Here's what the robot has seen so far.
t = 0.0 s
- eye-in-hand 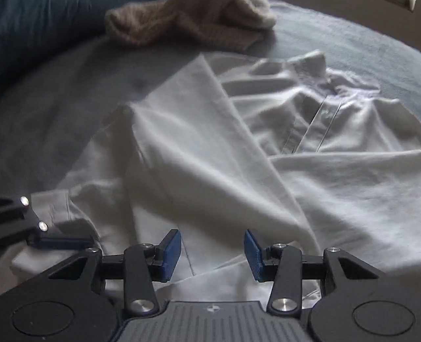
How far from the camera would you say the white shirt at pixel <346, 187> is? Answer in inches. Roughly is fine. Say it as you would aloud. Eight inches.
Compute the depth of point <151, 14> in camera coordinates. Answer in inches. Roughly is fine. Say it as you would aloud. Nineteen inches.
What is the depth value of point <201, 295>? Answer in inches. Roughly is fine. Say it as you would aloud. Six inches.
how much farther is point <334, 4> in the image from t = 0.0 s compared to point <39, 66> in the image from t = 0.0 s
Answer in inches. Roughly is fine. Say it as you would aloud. Twenty-four inches.
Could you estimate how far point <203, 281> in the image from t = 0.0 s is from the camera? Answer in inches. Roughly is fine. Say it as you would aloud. Six inches.
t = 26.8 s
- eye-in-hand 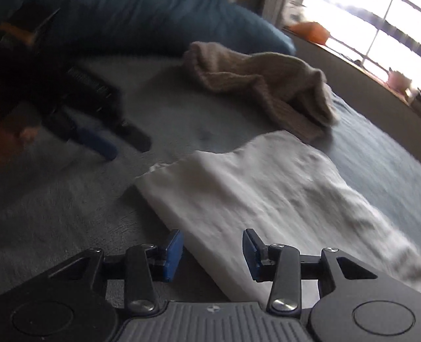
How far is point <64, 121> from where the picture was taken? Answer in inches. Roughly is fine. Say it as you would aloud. Eight inches.
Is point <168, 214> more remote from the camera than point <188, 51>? No.
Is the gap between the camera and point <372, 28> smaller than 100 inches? Yes.
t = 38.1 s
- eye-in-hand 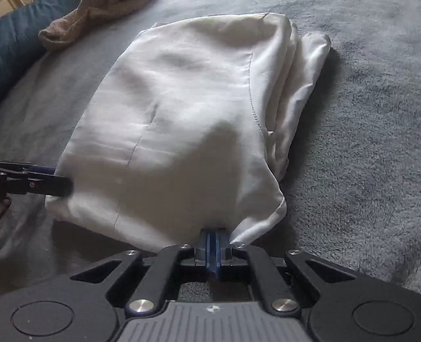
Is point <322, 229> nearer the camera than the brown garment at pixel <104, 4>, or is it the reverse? Point <322, 229>.
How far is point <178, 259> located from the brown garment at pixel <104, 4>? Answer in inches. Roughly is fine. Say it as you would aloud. Twenty-nine inches.
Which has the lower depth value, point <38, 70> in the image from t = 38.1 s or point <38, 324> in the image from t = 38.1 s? Point <38, 324> in the image from t = 38.1 s.
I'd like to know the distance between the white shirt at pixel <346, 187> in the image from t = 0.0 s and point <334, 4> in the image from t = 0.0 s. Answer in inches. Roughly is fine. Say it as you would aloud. Fifty-eight inches.
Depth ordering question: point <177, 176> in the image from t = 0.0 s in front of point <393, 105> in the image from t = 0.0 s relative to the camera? Yes.
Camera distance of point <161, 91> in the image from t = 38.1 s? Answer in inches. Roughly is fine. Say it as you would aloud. Eight inches.
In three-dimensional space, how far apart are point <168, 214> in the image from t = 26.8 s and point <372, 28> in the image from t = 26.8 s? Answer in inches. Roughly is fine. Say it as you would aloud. Ninety-five inches.
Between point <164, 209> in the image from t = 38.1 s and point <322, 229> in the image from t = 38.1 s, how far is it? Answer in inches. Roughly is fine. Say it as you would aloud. Four inches.
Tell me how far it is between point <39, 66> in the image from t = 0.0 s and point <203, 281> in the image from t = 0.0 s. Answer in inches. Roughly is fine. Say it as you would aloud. Twenty-four inches.
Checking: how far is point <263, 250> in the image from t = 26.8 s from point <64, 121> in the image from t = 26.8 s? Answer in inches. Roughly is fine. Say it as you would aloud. Nine inches.
